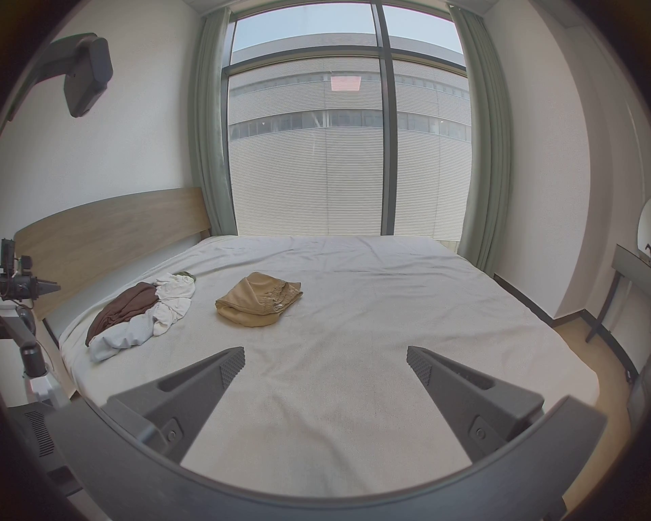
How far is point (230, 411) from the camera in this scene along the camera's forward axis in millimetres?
243

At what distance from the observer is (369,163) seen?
1.337 m

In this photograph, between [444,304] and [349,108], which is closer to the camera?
[444,304]

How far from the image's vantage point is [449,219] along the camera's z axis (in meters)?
1.313

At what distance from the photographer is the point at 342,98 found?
3.740 ft

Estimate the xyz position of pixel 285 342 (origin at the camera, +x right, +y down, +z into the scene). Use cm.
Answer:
(-10.0, 20.8, 42.0)

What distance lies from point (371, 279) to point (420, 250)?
534 mm

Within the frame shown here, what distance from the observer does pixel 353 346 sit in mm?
395

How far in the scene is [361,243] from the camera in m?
1.186

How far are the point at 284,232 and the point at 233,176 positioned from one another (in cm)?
72.3

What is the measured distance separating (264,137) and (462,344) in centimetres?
182.3

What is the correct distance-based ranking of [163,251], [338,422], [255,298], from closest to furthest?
1. [338,422]
2. [255,298]
3. [163,251]

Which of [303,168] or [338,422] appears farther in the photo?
[303,168]

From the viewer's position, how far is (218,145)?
1.160 meters

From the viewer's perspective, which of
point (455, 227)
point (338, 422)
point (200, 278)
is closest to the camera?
point (338, 422)

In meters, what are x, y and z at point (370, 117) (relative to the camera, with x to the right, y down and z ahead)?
(0.378, -1.190, 1.184)

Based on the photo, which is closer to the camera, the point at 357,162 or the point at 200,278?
the point at 200,278

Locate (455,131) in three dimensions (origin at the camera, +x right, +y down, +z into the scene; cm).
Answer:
(109.8, -108.2, 104.2)

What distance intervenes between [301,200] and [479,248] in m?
1.620

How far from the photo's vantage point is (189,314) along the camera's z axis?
500 mm

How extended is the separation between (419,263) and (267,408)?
2.880 ft

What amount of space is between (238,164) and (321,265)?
1.299m

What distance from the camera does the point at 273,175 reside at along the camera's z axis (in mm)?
1414
